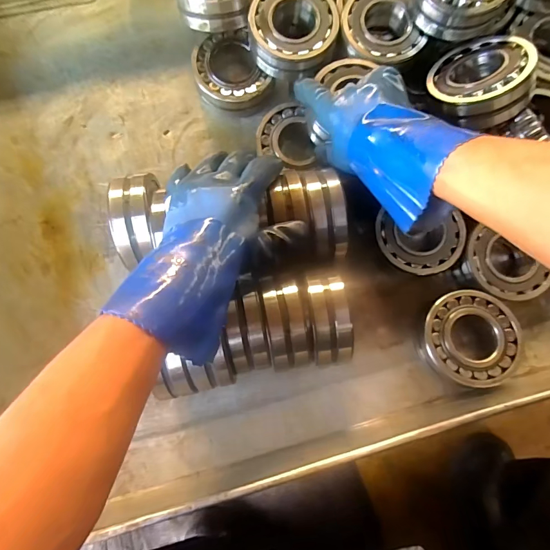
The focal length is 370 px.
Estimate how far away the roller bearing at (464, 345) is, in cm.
46.8
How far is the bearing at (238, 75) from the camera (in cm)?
53.0
